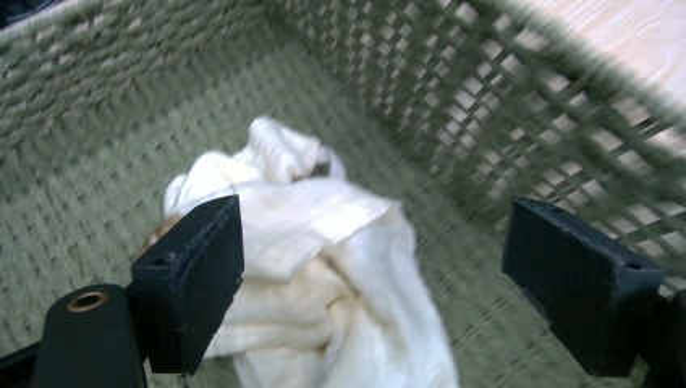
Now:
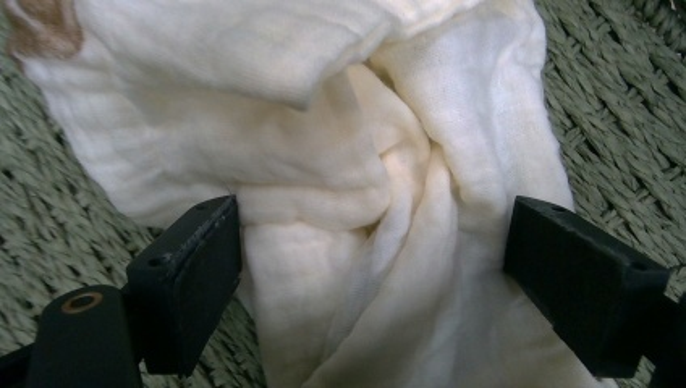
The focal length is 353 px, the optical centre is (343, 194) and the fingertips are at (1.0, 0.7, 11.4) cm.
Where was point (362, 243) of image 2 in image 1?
[320, 357]
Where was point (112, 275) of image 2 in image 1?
out of view
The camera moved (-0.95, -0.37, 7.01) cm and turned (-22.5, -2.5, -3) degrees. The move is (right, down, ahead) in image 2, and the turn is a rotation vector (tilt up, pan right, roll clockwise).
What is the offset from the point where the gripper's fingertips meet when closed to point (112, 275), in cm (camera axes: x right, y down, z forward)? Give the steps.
Match in image 1: out of view, so can't triangulate
Estimated depth ~ 12.0 cm
Right of the camera = (x - centre x) * depth / focal length = (112 - 343) * 12.0 / 353 = -7.9 cm
Down from the camera = (y - centre y) * depth / focal length = (275 - 194) * 12.0 / 353 = 2.8 cm
Offset = (right, down, depth) - fingertips = (-7.9, 2.8, 12.0) - (1.0, 0.7, 11.4) = (-8.9, 2.1, 0.6) cm
Between the fingers? no
